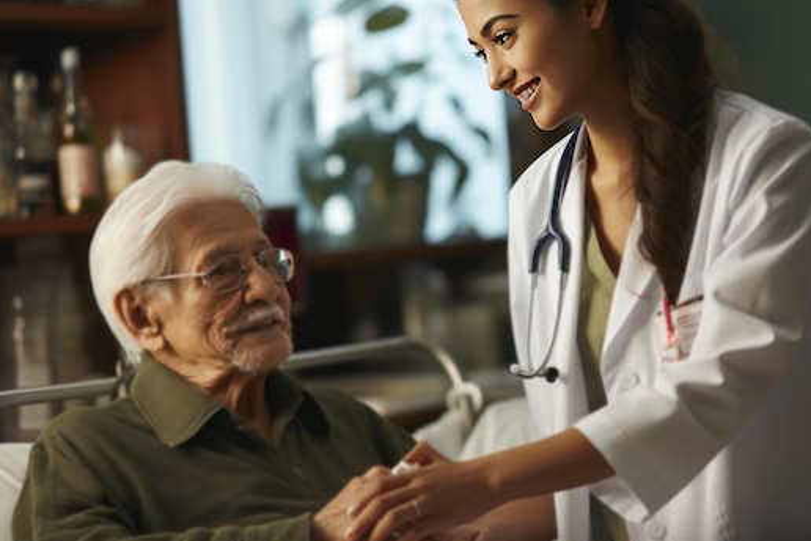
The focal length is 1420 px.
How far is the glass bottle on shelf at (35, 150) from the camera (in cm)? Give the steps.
Edges: (26, 69), (36, 212)
Real size ~ 28.9 cm
Apparent size = sqrt((36 - 26)**2 + (212 - 69)**2) = 143 px
Distance from the camera = focal length * real size / apparent size = 1420 * 28.9 / 143 = 287.0 cm
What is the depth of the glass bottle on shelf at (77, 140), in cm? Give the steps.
Edges: (69, 47), (82, 212)
Real size ~ 33.8 cm
Apparent size = sqrt((82 - 69)**2 + (212 - 47)**2) = 166 px
Distance from the camera = focal length * real size / apparent size = 1420 * 33.8 / 166 = 289.1 cm
